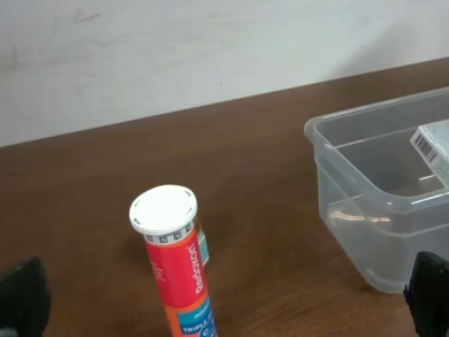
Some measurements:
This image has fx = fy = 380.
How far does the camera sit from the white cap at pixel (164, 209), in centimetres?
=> 18.2 cm
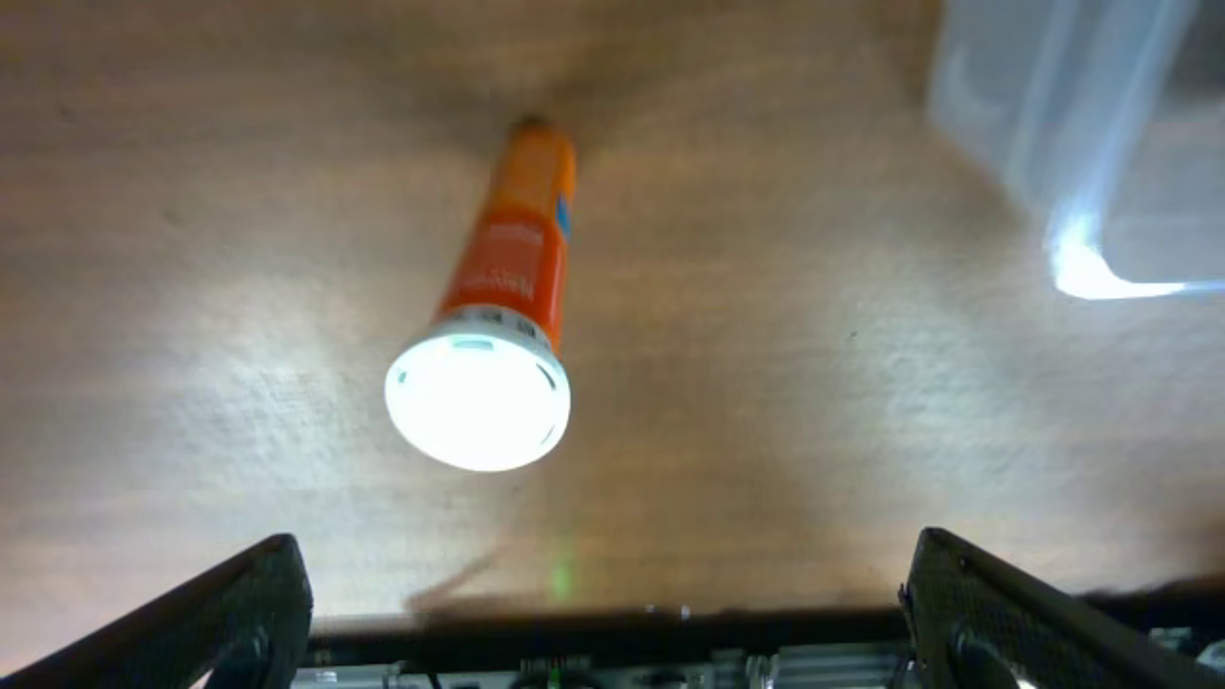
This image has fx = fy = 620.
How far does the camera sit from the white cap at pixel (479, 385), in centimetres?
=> 12.2 cm
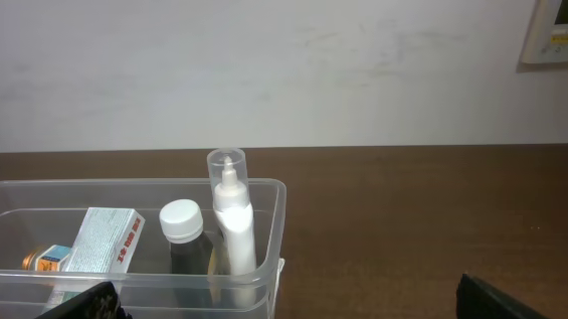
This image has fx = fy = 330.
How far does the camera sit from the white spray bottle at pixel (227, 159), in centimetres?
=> 25.9 cm
